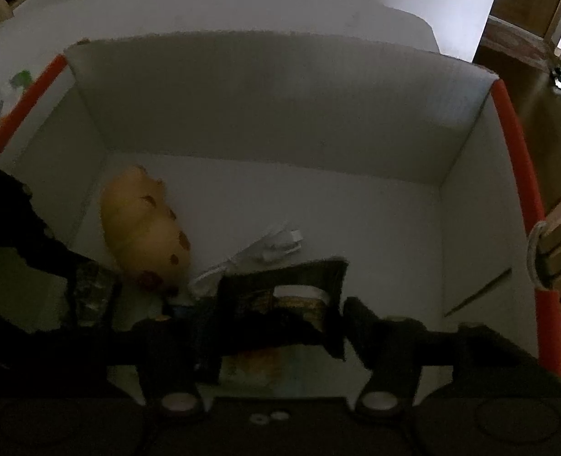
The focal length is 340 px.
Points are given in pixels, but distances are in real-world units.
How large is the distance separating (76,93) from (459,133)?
0.861ft

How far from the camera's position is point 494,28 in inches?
66.20

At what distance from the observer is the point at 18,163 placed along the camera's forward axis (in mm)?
151

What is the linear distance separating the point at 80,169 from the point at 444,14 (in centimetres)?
113.0

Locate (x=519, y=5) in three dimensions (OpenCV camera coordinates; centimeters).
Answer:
(172.2, -162.3, 161.2)

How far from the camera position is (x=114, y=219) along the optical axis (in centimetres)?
18.6

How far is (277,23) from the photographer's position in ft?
1.186

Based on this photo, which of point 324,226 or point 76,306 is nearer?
point 76,306

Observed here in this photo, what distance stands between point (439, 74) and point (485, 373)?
165mm

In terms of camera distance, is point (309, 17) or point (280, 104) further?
point (309, 17)

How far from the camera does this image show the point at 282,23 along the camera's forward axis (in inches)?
14.19

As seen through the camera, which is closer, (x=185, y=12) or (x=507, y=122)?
(x=507, y=122)

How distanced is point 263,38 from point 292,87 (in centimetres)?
3.7

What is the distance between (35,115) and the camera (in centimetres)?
15.9

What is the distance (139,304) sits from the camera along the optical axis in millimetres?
198

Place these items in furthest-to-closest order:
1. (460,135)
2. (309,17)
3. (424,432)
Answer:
(309,17) > (460,135) > (424,432)

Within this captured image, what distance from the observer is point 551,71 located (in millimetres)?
1519

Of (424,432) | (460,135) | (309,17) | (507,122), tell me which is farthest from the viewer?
(309,17)

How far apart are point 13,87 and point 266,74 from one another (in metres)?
0.265

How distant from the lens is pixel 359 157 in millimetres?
233

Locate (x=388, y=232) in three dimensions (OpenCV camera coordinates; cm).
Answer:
(7.3, 0.3, 22.4)

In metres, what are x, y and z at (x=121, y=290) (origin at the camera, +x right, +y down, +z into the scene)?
(-0.098, 0.038, 0.191)

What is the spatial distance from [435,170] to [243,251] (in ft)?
0.478
